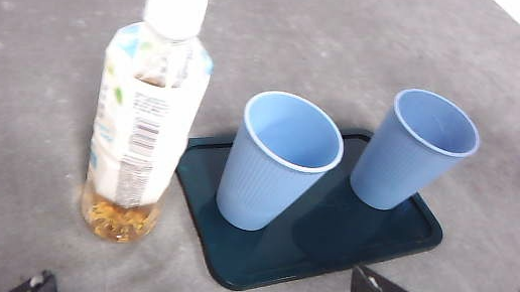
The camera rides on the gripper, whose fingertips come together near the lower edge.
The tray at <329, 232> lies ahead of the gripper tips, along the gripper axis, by 28.8 cm.
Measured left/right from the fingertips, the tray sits 11.8 cm to the right.
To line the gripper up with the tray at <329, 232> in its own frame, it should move 11.8 cm to the right and 13.8 cm down.
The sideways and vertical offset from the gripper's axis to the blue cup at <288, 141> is 7.3 cm to the right and 4.5 cm down.
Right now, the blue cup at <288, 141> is 29.5 cm from the gripper tips.
